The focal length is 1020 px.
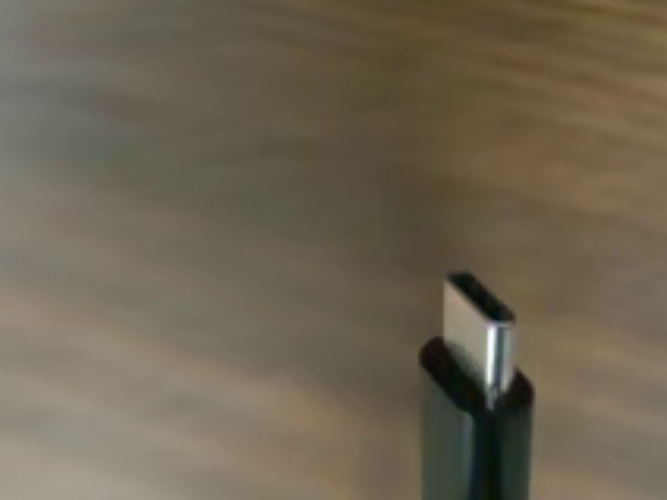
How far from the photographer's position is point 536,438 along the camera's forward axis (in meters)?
0.111

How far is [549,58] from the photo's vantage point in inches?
3.55

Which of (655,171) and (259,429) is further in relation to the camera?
(259,429)

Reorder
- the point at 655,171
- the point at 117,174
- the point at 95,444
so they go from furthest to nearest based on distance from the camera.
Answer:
the point at 95,444 → the point at 117,174 → the point at 655,171

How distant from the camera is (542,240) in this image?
99mm

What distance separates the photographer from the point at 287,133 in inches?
4.08

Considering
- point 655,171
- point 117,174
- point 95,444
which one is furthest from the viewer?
point 95,444

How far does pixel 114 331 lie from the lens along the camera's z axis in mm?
125

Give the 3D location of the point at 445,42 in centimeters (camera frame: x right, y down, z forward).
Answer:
(1.0, -1.9, 9.3)

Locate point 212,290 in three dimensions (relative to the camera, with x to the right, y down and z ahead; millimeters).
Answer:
(-13, 4, 117)

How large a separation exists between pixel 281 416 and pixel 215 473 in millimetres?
15

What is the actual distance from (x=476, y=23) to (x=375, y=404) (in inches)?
1.83

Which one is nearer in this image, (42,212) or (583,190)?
(583,190)

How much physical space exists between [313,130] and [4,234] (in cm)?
4.2

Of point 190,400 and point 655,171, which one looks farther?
point 190,400

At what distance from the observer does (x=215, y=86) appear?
104 millimetres

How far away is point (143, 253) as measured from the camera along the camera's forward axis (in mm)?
118

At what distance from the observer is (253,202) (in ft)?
0.359

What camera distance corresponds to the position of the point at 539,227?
0.099m

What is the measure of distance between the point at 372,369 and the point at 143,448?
0.036 metres

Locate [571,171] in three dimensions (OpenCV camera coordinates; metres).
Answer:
(0.023, -0.007, 0.095)

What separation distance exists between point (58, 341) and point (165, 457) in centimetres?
1.9

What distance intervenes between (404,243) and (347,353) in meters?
0.016
